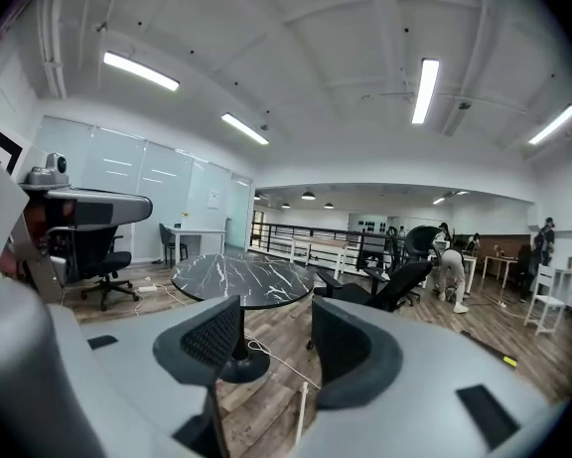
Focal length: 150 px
Now determine: point (291, 284) or point (220, 265), which is farther from the camera?
Answer: point (220, 265)
How far from the camera would you say point (343, 266) is? Use m.
Answer: 3.30 meters
What is the direct line distance between point (291, 284) and point (343, 266)? Use m.
Answer: 2.97 meters
Guess how far point (167, 103) is from the lens. Use m.
Answer: 2.05 meters
checking depth order, point (253, 108) or point (171, 240) nearer the camera?
Answer: point (171, 240)
How far into the scene is point (162, 111), counting from the camera? Use m.
Answer: 2.01 meters
